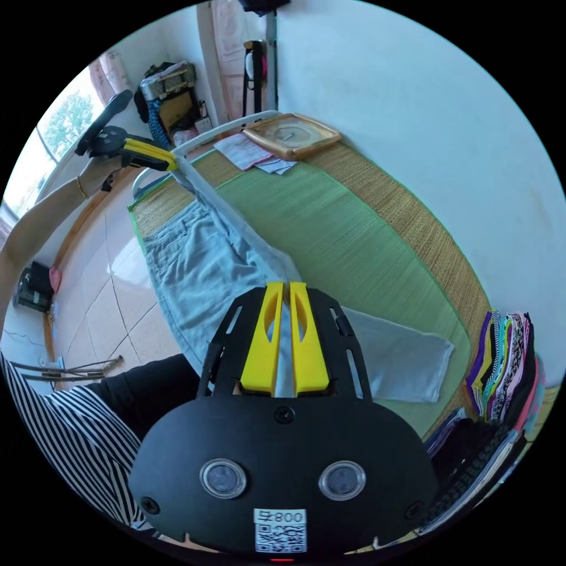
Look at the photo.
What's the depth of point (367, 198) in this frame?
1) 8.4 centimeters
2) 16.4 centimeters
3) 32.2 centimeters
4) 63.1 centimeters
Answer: 4
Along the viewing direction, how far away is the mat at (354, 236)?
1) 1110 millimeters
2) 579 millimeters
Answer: 2
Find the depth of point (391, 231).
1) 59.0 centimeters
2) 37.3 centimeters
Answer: 1
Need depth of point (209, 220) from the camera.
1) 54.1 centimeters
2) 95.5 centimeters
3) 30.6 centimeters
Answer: 1
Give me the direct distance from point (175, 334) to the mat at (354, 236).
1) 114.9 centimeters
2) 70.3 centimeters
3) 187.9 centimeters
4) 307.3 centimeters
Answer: 2
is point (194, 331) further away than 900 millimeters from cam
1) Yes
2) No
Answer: 2
